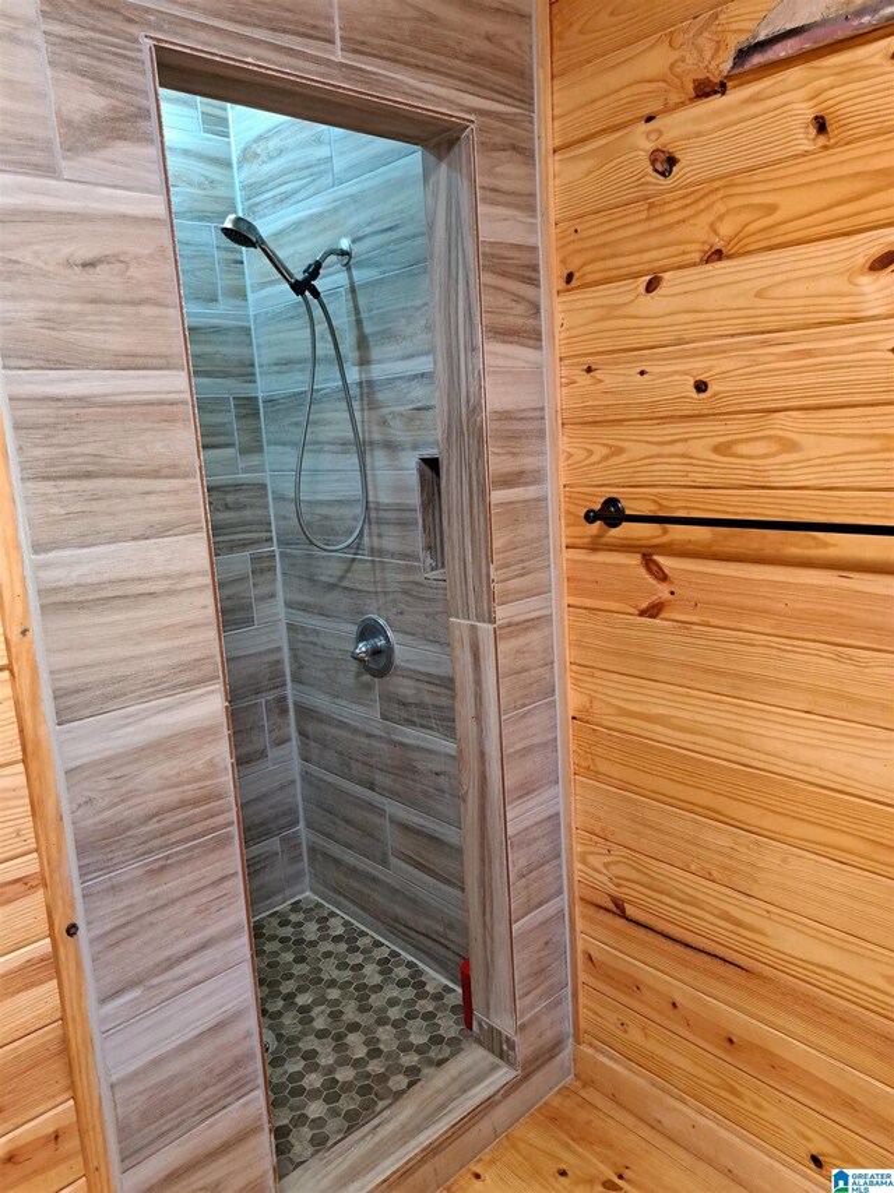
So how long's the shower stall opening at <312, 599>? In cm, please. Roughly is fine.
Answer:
224 cm
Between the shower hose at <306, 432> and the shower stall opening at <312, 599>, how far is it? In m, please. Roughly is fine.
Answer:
0.37 m
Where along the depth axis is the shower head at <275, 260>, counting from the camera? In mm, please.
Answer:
2167 mm
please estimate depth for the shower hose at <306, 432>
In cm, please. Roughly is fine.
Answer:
236 cm
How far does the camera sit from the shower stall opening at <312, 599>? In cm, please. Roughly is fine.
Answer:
247 cm
